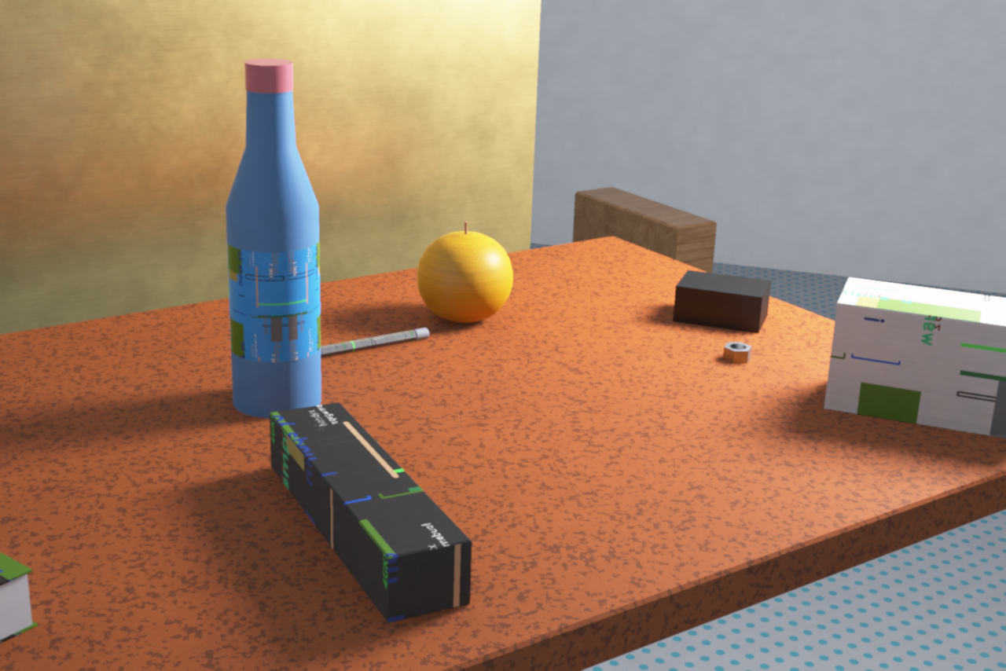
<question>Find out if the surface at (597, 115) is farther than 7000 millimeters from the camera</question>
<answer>no</answer>
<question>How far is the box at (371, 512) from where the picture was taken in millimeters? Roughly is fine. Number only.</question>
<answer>688</answer>
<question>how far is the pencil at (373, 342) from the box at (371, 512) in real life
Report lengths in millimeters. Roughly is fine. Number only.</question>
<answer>340</answer>
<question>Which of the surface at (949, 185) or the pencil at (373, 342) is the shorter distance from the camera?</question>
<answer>pencil at (373, 342)</answer>
